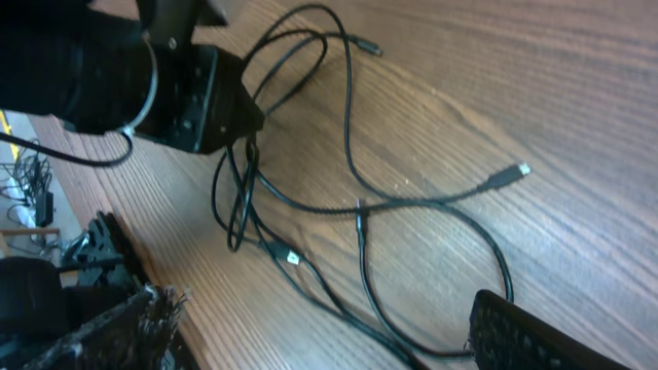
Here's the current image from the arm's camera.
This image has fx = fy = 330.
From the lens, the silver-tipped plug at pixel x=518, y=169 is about 26.6 cm away.
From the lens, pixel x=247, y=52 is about 43.0 cm away.
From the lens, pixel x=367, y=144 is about 32.8 cm away.
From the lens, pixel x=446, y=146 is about 29.4 cm away.
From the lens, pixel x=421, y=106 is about 31.4 cm away.
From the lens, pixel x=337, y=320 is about 29.9 cm away.
